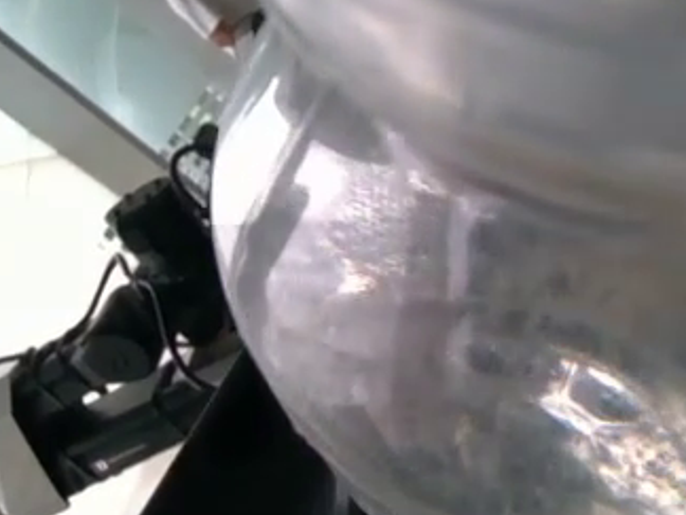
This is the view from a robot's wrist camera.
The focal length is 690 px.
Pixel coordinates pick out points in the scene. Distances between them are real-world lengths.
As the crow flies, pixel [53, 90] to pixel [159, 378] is 3.58 m.
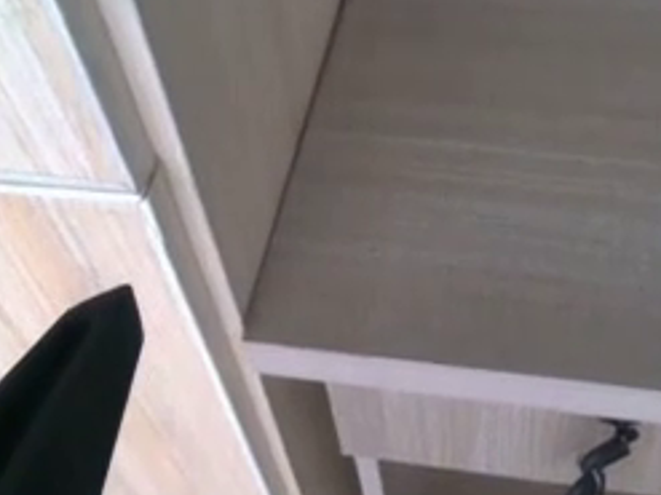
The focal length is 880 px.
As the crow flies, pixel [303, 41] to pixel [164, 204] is 0.17 m.
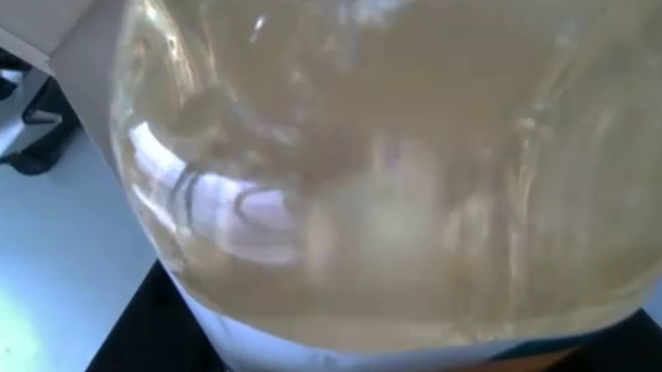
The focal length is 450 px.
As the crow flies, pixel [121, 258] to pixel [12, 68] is 0.77 m.
